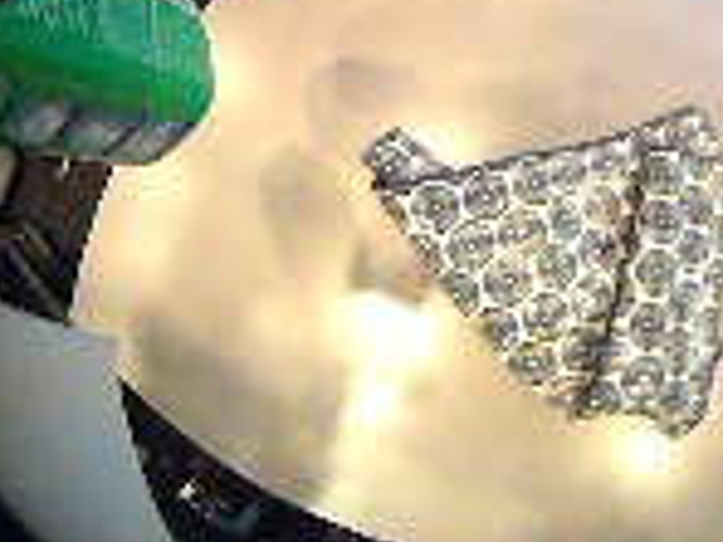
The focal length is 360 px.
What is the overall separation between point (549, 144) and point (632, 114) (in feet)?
0.322

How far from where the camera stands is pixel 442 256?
1.019 ft

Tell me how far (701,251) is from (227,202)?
446mm

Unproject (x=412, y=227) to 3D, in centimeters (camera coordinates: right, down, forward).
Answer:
(4.1, -3.5, 31.2)

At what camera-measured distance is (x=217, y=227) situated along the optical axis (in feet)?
1.310

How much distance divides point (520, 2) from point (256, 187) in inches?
13.82

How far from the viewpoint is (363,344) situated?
1.189ft

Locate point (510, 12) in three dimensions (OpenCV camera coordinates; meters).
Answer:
(0.150, -0.268, 0.303)

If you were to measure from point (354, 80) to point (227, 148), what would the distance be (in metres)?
0.157

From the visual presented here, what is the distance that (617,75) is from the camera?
0.277 metres

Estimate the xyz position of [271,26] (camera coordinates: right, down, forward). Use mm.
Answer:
(-126, -264, 383)

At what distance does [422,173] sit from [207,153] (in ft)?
0.797

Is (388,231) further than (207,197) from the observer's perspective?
No

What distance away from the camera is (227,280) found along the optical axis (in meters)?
0.397

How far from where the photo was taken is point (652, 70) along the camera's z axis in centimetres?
26.4

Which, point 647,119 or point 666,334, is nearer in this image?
point 666,334

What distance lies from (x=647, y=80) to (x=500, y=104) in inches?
6.64

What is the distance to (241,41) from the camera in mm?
394

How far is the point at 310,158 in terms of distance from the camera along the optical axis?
14.59 inches

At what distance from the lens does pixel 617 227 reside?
0.288 meters

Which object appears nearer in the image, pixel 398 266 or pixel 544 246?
pixel 544 246
